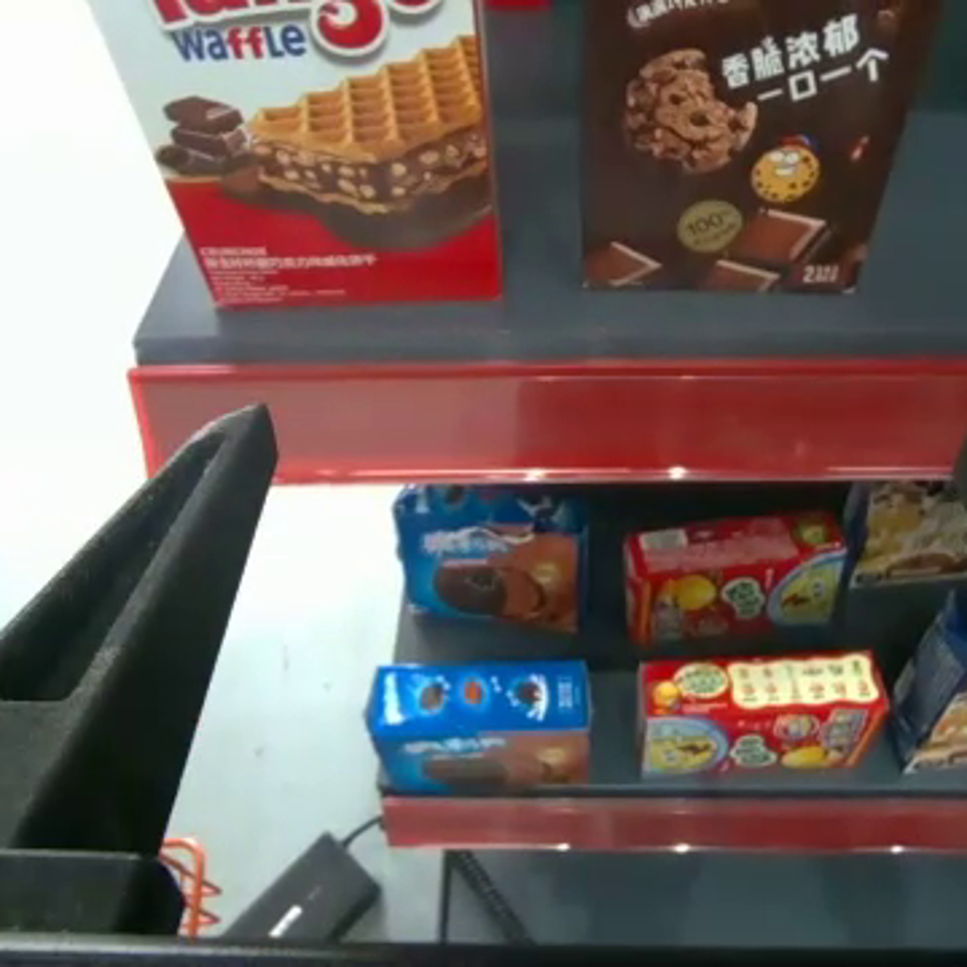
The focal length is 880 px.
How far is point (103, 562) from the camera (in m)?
0.094
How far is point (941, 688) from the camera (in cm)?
54.0
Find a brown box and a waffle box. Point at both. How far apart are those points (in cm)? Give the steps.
Brown box: at (745, 92), depth ≈ 24.0 cm
Waffle box: at (310, 98), depth ≈ 24.7 cm
Difference across the image ≈ 12.2 cm
Depth difference = 24.7 - 24.0 = 0.7 cm
Total distance = sqrt(difference across the image^2 + depth difference^2) = sqrt(12.2^2 + 0.7^2) = 12.2 cm
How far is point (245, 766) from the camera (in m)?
1.225
